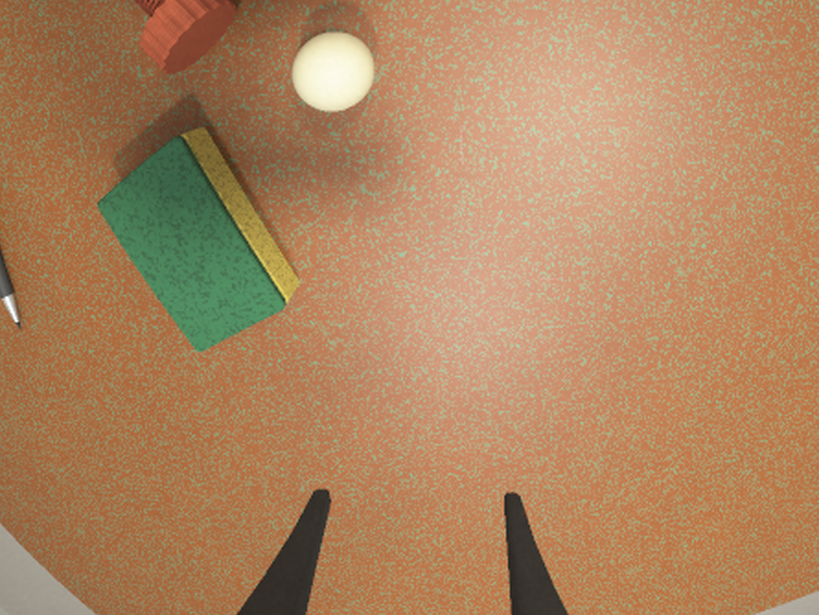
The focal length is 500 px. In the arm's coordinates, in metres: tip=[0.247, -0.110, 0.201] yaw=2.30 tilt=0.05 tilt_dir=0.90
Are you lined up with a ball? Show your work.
Ball: pixel (334, 70)
Spot straight below the gripper: (443, 205)
Gap right in the image ≈ -0.046 m
Gap up in the image ≈ 0.077 m
Image right, in the arm's axes = (cos(yaw), sin(yaw)) = (cos(2.30), sin(2.30)) = (-0.666, 0.746)
Image up, in the arm's axes = (-sin(yaw), cos(yaw)) = (-0.746, -0.666)
Move = gap right × image right + gap up × image up = -0.046 × (-0.666, 0.746) + 0.077 × (-0.746, -0.666) = (-0.027, -0.086) m
Target = tip + move = (0.247, -0.110) + (-0.027, -0.086) = (0.220, -0.196) m
Distance to move = √((-0.027)² + (-0.086)²) = 0.090 m
Lined up (within 0.02 m)? 0.090 ≥ 0.02, so no
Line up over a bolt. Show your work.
Bolt: pixel (179, 17)
Spot straight below the gripper: (443, 205)
Gap right in the image ≈ -0.117 m
Gap up in the image ≈ 0.115 m
Image right, in the arm's axes = (cos(yaw), sin(yaw)) = (cos(2.30), sin(2.30)) = (-0.666, 0.746)
Image up, in the arm's axes = (-sin(yaw), cos(yaw)) = (-0.746, -0.666)
Move = gap right × image right + gap up × image up = -0.117 × (-0.666, 0.746) + 0.115 × (-0.746, -0.666) = (-0.008, -0.164) m
Target = tip + move = (0.247, -0.110) + (-0.008, -0.164) = (0.239, -0.274) m
Distance to move = √((-0.008)² + (-0.164)²) = 0.164 m
Lined up before the move (within 0.02 m)? 0.164 ≥ 0.02, so no
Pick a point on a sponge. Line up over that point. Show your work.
Sponge: pixel (199, 242)
Spot straight below the gripper: (443, 205)
Gap right in the image ≈ -0.131 m
Gap up in the image ≈ -0.002 m
Image right, in the arm's axes = (cos(yaw), sin(yaw)) = (cos(2.30), sin(2.30)) = (-0.666, 0.746)
Image up, in the arm's axes = (-sin(yaw), cos(yaw)) = (-0.746, -0.666)
Move = gap right × image right + gap up × image up = -0.131 × (-0.666, 0.746) + (-0.002) × (-0.746, -0.666) = (0.089, -0.096) m
Target = tip + move = (0.247, -0.110) + (0.089, -0.096) = (0.336, -0.206) m
Distance to move = √(0.089² + (-0.096)²) = 0.131 m
Lined up before the move (within 0.02 m)? 0.131 ≥ 0.02, so no
